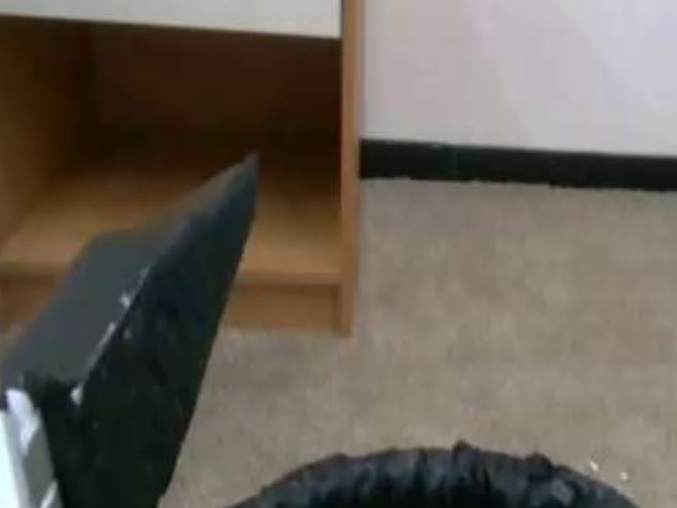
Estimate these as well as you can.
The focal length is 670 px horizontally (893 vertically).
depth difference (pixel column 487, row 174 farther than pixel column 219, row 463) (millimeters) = 374
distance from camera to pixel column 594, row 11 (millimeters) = 945
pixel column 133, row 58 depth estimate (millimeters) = 999
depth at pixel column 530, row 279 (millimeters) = 875
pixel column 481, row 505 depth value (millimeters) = 290
